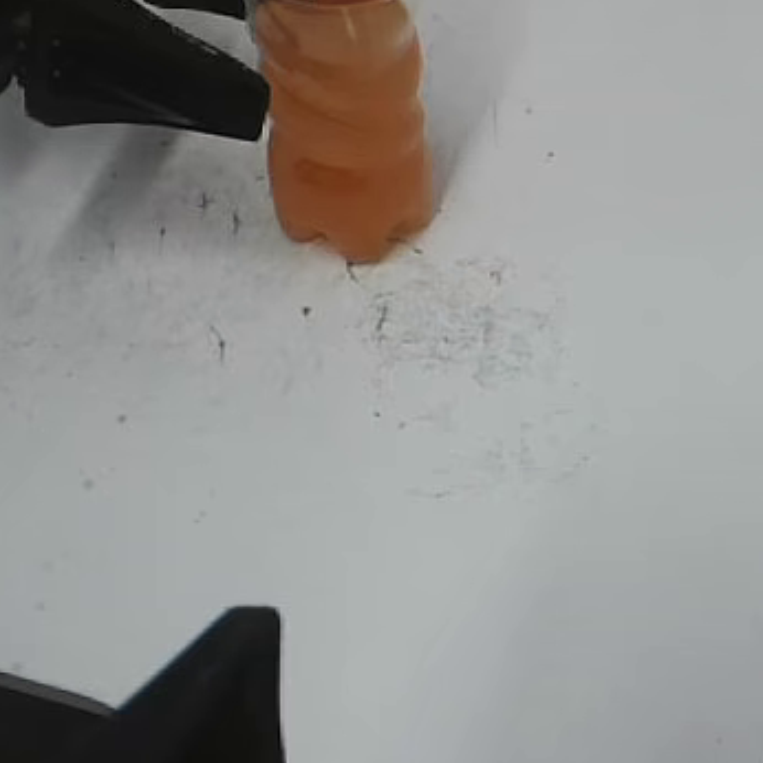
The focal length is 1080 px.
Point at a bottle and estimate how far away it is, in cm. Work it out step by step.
Location: (342, 131)
Edge pixels: (270, 121), (424, 111)
Apparent size = √((424 - 270)² + (121 - 111)²) = 154 px
Real size ≈ 5.2 cm
Depth = focal length × real size / apparent size = 1080 × 5.2 / 154 = 36.5 cm
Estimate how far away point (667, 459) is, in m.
0.386
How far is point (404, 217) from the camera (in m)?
0.395
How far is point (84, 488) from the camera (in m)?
0.363
